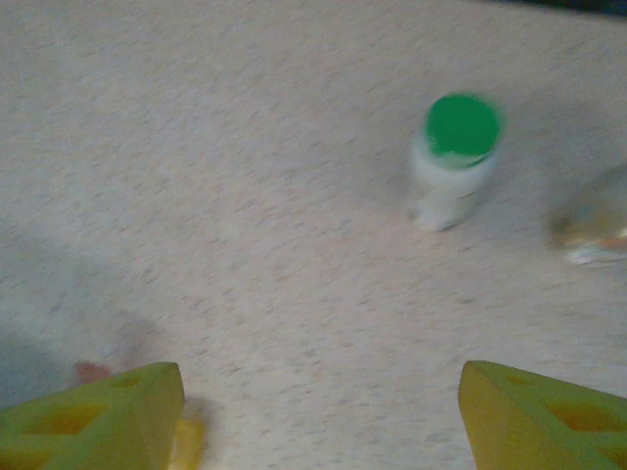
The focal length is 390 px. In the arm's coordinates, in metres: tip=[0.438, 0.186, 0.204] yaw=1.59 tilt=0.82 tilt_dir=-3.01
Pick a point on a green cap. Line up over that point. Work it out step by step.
Green cap: pixel (453, 162)
Spot straight below the gripper: (353, 381)
Error right in the picture: about 0.063 m
Error up in the picture: about 0.113 m
Picture right, in the arm's axes = (cos(yaw), sin(yaw)) = (cos(1.59), sin(1.59)) = (-0.019, 1.000)
Picture up, in the arm's axes = (-sin(yaw), cos(yaw)) = (-1.000, -0.019)
Move = error right * picture right + error up * picture up = 0.063 * (-0.019, 1.000) + 0.113 * (-1.000, -0.019) = (-0.114, 0.061) m
Goal = tip + move = (0.438, 0.186) + (-0.114, 0.061) = (0.324, 0.247) m
Distance to move = sqrt((-0.114)^2 + 0.061^2) = 0.129 m
Already lined up (within 0.02 m)? 0.129 >= 0.02, so no
